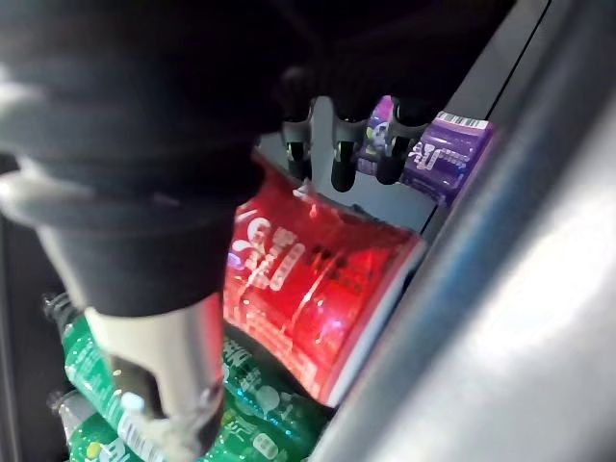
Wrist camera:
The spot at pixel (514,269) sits 6.4 centimeters from the camera.
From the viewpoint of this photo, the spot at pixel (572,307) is 5.8 centimeters away.
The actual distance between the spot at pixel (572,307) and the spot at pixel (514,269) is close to 1.2 centimeters.
